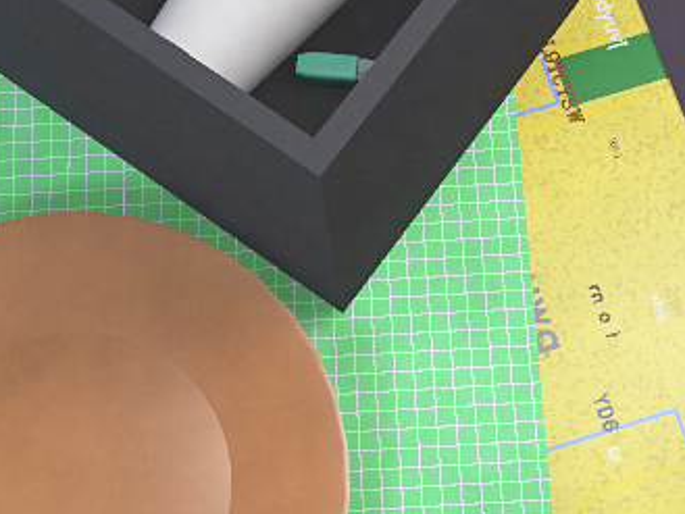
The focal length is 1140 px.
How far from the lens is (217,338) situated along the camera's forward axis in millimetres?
525

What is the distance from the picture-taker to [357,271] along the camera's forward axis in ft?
1.67

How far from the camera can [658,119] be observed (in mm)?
561

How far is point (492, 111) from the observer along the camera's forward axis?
0.56 m

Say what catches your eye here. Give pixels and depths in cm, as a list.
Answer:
- plug (332, 69): 55.9 cm

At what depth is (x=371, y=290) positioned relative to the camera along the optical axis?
54.0cm

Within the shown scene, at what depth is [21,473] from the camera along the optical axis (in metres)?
0.52

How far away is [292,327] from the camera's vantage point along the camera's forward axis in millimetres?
517
